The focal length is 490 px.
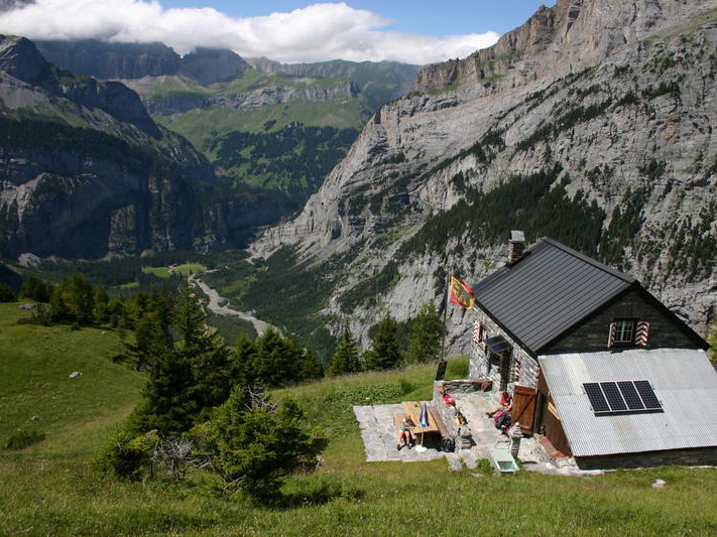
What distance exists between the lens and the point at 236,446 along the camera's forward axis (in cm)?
1347

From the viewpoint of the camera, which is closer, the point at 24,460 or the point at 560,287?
the point at 24,460

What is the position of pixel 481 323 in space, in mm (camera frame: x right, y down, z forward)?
(7796, 3525, 30869)

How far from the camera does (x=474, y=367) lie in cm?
3166

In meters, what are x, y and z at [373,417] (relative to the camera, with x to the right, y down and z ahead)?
(0.88, 8.44, 27.78)

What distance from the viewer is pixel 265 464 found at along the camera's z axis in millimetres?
13617

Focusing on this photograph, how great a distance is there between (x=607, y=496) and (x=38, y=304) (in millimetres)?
69749

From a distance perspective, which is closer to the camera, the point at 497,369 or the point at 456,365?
the point at 497,369

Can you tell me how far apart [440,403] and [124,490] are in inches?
635

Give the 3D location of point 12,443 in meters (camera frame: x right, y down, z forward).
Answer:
(-21.86, 11.13, 31.89)

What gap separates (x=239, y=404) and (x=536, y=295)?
18.7 metres

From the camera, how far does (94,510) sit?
11.2 metres

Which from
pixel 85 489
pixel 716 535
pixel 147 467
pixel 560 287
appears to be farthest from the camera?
pixel 560 287

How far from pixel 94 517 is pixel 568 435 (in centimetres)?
1766

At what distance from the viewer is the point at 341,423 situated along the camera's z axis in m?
27.2

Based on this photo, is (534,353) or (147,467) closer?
(147,467)

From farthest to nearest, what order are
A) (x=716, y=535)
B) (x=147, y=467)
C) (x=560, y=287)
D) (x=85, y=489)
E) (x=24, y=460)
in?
(x=560, y=287) > (x=24, y=460) > (x=147, y=467) > (x=85, y=489) > (x=716, y=535)

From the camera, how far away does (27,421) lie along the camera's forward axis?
36639 mm

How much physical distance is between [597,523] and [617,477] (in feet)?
29.6

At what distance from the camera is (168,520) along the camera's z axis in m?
10.8

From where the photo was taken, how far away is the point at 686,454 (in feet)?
67.8

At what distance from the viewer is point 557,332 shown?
23.7m

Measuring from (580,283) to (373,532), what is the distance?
19659 millimetres
